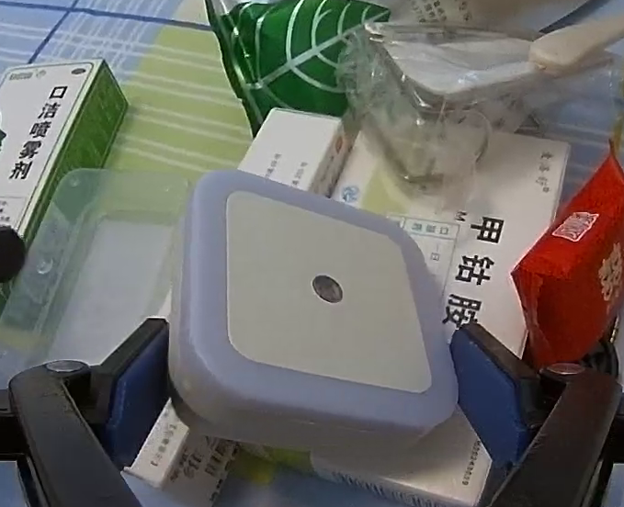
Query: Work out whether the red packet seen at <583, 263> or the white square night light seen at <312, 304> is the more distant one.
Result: The red packet
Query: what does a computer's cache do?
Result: It keeps frequently used data close at hand so it can be accessed faster.
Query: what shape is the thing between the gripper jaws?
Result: It's a flat square block with rounded corners.
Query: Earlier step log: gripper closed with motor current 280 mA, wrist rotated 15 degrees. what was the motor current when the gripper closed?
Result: The motor current was 280 mA.
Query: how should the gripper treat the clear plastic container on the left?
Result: Use a light grip, since thin plastic can flex or crack if squeezed hard.
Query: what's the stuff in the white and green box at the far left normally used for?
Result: Freshening or cleaning the mouth
